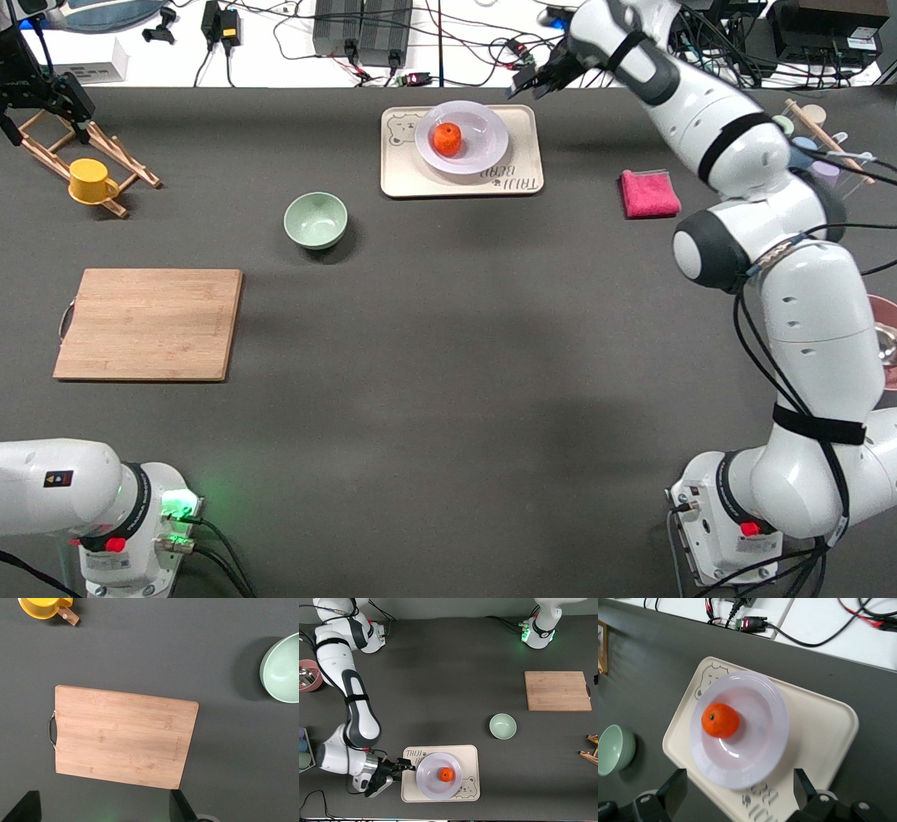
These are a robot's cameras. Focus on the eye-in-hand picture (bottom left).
Input: Could you tell me the width of the board seen at (123, 744) in meters? Just the number.
Output: 0.328
Input: What's the depth to the board seen at (123, 744) in meters? Just the number.
Output: 0.546
